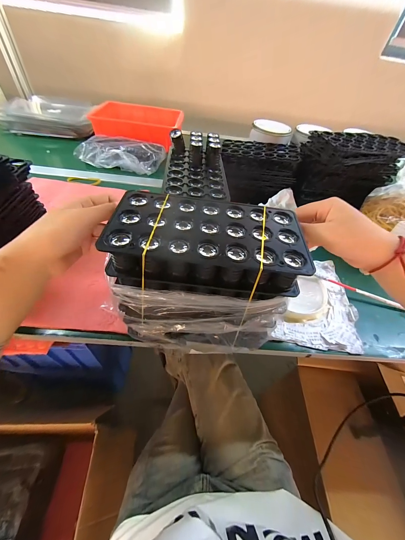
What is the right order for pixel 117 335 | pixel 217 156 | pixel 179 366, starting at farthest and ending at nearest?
pixel 179 366
pixel 217 156
pixel 117 335

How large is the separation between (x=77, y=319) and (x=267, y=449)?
44.9 cm

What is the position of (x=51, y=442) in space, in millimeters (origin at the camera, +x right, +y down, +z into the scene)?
(-504, 577, 725)

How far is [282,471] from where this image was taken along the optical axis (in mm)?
414

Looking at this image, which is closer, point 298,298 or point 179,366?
point 298,298

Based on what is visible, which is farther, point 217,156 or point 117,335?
point 217,156

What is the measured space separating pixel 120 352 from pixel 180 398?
1.528 feet

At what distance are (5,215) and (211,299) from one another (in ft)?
1.162

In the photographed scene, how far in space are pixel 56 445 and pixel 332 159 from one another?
3.804ft

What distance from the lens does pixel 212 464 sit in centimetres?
44.7

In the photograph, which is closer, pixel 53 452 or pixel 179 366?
pixel 179 366

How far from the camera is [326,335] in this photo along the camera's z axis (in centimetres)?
35.0

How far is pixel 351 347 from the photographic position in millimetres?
341

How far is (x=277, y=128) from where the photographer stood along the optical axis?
0.577 metres

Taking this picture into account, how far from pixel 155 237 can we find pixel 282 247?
0.124m

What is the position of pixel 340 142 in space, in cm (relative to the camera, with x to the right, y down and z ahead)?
(27.7, -25.7, 43.5)

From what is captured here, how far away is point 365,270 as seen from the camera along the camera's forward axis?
0.253 meters

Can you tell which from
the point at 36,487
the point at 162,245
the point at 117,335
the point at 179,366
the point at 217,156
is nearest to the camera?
the point at 162,245

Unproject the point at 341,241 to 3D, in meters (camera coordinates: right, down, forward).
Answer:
(0.161, -0.034, 0.251)

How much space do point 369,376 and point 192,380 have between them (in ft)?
1.926

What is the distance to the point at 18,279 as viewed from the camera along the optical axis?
209 millimetres

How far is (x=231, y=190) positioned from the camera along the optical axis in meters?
0.553

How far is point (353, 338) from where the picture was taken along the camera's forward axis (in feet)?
1.145
